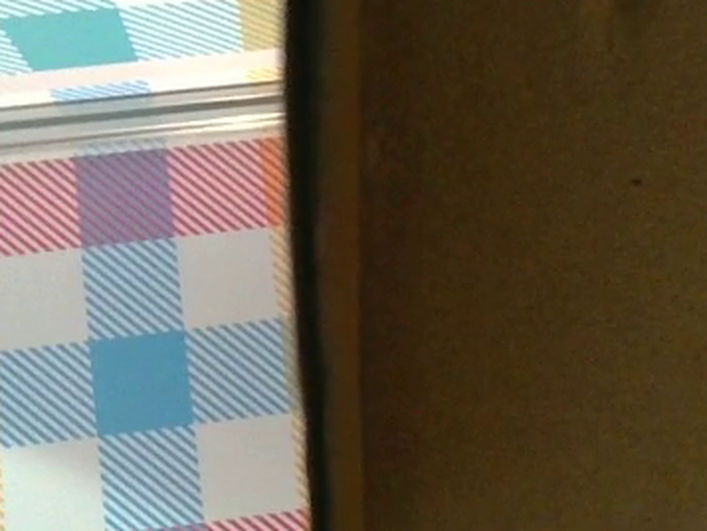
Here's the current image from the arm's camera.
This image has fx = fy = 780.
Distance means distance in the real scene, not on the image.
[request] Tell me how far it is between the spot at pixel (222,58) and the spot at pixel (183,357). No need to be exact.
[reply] As the crow flies, the spot at pixel (222,58) to the spot at pixel (183,357) is 0.27 m.
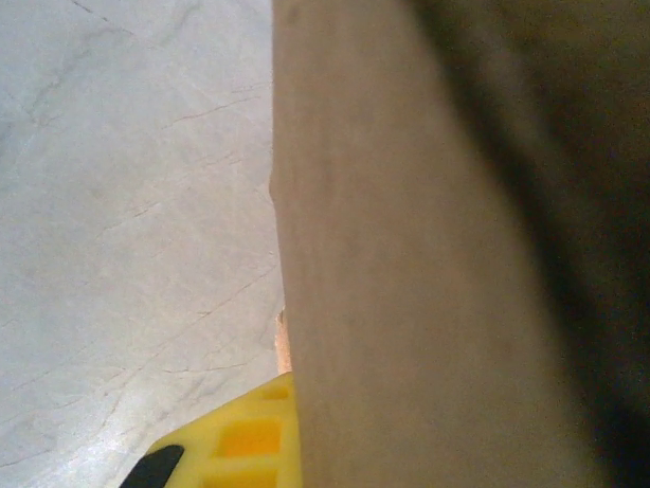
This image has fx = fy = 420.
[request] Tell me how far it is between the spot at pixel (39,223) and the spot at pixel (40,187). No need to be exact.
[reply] As the crow flies, the spot at pixel (39,223) to the spot at pixel (40,187) is 0.02 m.
